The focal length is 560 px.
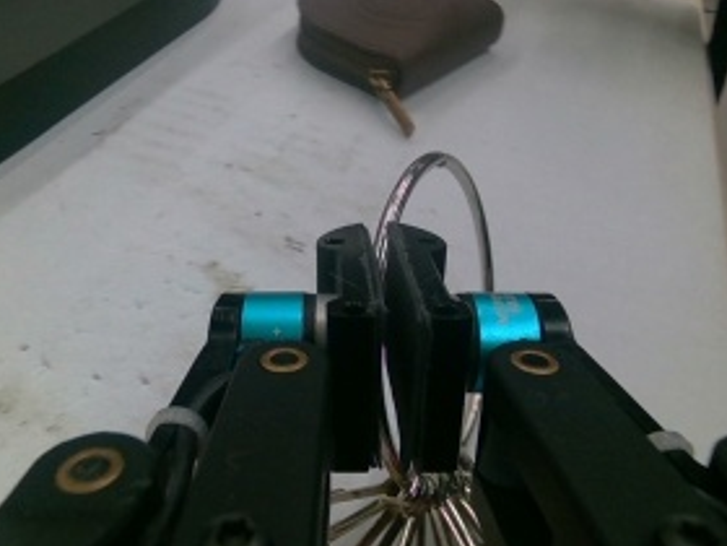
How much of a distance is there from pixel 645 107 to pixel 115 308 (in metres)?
0.299

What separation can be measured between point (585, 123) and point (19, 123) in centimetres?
27.0

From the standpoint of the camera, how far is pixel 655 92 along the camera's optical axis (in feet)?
1.114

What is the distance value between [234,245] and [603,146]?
19.6 centimetres

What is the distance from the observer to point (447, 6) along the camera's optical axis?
30.5 centimetres

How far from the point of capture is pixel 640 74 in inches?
13.88

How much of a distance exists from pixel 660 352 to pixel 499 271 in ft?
0.202

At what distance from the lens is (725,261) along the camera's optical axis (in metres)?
0.245

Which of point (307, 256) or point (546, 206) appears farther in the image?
point (546, 206)

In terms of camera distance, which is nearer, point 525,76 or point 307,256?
point 307,256

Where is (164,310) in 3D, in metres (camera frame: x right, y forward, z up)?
(-0.066, 0.181, -0.012)

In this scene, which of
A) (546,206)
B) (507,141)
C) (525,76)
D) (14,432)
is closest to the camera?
(14,432)

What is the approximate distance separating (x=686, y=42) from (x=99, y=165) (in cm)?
39.0

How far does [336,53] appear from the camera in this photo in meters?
0.278

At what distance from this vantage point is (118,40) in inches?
9.88

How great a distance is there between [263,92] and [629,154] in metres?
0.185

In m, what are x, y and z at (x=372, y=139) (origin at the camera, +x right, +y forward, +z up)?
(0.004, 0.262, 0.062)

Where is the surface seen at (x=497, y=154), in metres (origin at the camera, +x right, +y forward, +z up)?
(0.063, 0.270, 0.056)

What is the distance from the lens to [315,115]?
268 mm

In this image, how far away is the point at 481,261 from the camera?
0.716 feet

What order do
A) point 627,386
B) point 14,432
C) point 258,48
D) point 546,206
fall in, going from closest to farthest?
point 14,432 → point 627,386 → point 546,206 → point 258,48

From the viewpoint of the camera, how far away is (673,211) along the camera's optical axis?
26.3cm

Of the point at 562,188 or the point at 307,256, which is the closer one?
the point at 307,256
